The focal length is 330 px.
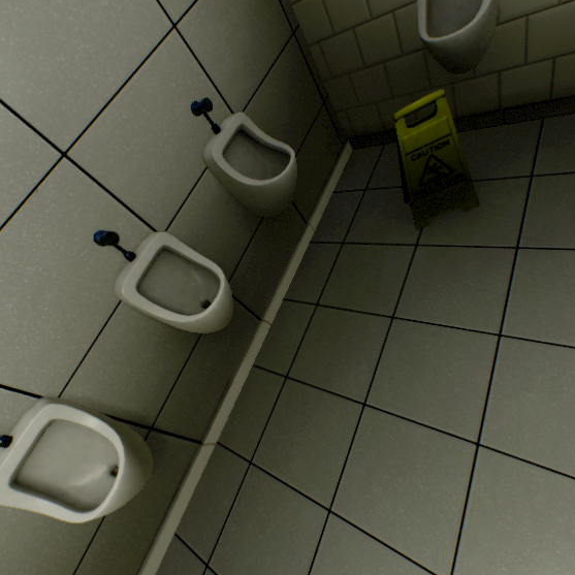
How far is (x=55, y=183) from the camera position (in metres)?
1.21

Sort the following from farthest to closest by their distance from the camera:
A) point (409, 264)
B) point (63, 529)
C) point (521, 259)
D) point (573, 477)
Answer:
point (409, 264), point (521, 259), point (63, 529), point (573, 477)

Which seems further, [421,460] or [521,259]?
[521,259]

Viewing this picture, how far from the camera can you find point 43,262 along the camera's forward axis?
1.20 metres

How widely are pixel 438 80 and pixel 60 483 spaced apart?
2.92 m

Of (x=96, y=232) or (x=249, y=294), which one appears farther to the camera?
(x=249, y=294)

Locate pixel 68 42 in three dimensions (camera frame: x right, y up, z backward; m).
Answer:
(-0.80, 0.89, -1.20)

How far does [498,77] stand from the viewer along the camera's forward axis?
2003 mm

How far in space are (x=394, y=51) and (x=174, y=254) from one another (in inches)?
72.9

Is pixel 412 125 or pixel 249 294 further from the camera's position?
pixel 249 294

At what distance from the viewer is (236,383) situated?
2048mm

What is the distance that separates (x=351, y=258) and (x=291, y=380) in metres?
0.89

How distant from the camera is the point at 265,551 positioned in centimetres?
152

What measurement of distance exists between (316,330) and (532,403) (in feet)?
3.57

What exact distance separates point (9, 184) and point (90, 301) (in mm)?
491

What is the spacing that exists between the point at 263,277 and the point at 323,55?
1570 mm

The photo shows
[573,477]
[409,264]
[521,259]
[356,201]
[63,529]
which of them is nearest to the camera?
[573,477]

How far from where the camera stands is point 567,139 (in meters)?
1.92

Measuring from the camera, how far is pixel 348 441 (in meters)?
1.61

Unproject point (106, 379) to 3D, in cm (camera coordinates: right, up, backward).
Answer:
(-80, -41, -143)

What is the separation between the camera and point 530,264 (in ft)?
5.41

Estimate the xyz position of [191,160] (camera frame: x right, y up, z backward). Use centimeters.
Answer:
(-48, 63, -165)

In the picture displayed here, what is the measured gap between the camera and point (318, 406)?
1780mm
